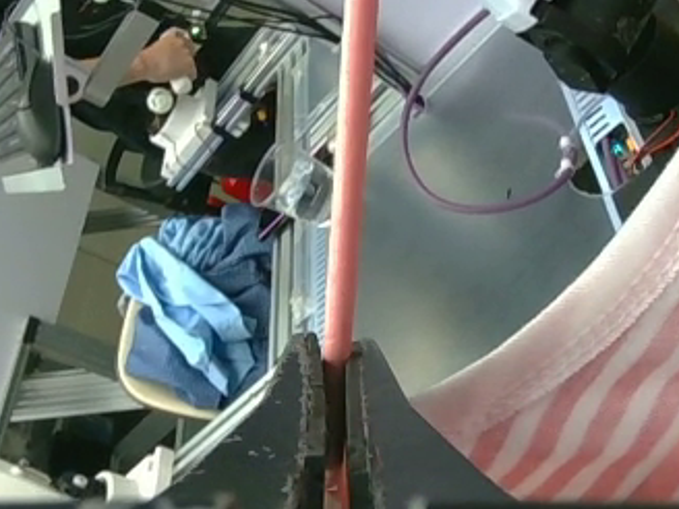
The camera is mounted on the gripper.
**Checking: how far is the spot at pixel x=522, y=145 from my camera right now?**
approx. 72.1 centimeters

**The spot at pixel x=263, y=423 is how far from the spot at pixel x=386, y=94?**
approx. 90.4 centimeters

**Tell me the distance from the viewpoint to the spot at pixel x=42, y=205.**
approx. 241.7 centimeters

